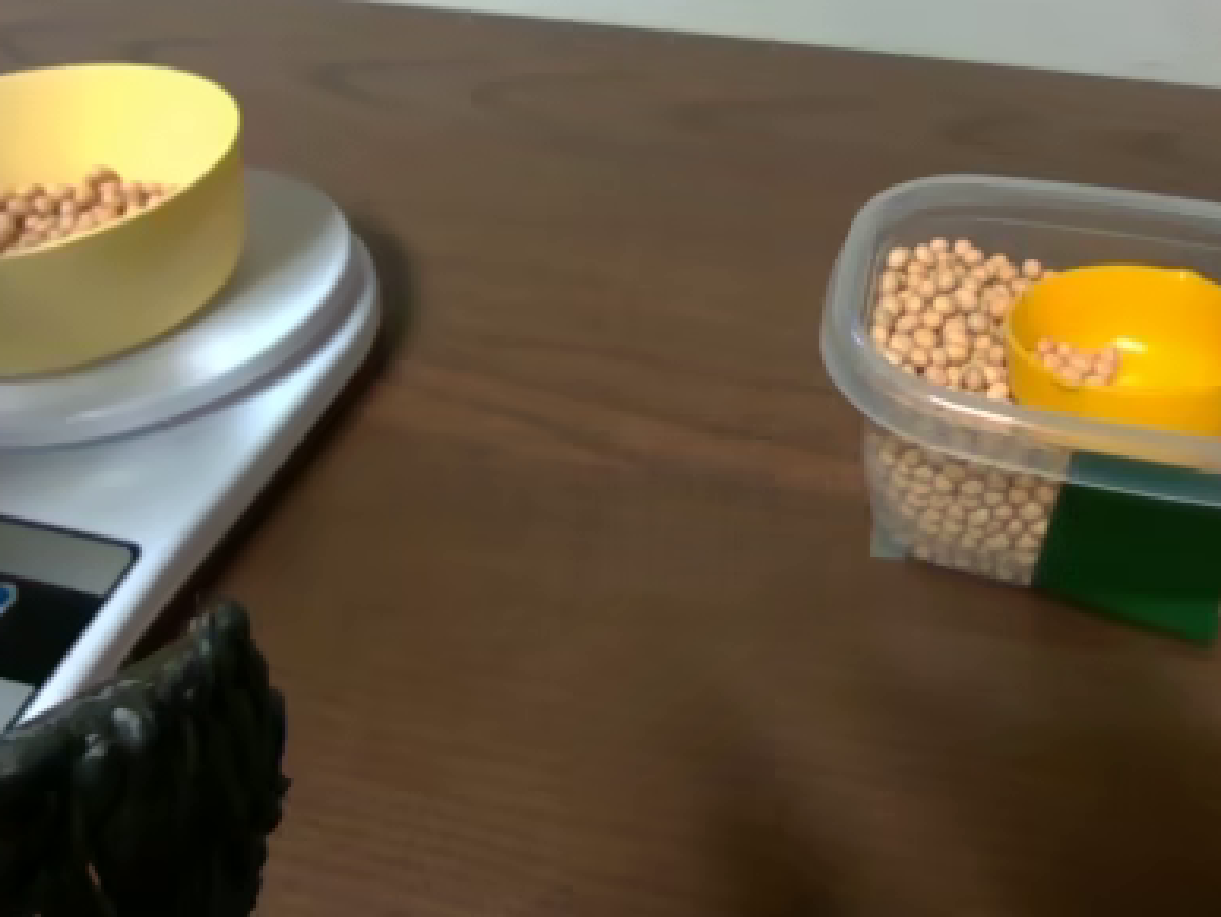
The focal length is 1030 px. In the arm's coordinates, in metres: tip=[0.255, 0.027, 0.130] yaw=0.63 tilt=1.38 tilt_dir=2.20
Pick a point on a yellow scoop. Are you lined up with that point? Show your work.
Yellow scoop: at (1200, 352)
Where the gripper would land if lowered vertically: below the picture
Gap right in the picture ≈ 0.119 m
Gap up in the picture ≈ 0.170 m
Picture right, in the arm's axes = (cos(yaw), sin(yaw)) = (cos(0.63), sin(0.63)) = (0.808, 0.589)
Picture up, in the arm's axes = (-sin(yaw), cos(yaw)) = (-0.589, 0.808)
Move = gap right · picture right + gap up · picture up = 0.119 · (0.808, 0.589) + 0.170 · (-0.589, 0.808) = (-0.004, 0.207) m
New position = tip + move = (0.255, 0.027) + (-0.004, 0.207) = (0.251, 0.234) m
Length of the move = √((-0.004)² + 0.207²) = 0.207 m
Lined up (within 0.02 m)? 0.207 ≥ 0.02, so no
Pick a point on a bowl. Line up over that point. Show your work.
Bowl: at (39, 311)
Where the gripper would land if lowered vertically: below the picture
Gap right in the picture ≈ -0.189 m
Gap up in the picture ≈ 0.162 m
Picture right, in the arm's axes = (cos(yaw), sin(yaw)) = (cos(0.63), sin(0.63)) = (0.808, 0.589)
Picture up, in the arm's axes = (-sin(yaw), cos(yaw)) = (-0.589, 0.808)
Move = gap right · picture right + gap up · picture up = -0.189 · (0.808, 0.589) + 0.162 · (-0.589, 0.808) = (-0.248, 0.020) m
New position = tip + move = (0.255, 0.027) + (-0.248, 0.020) = (0.007, 0.047) m
Length of the move = √((-0.248)² + 0.020²) = 0.249 m
Lined up already (within 0.02 m)? 0.249 ≥ 0.02, so no
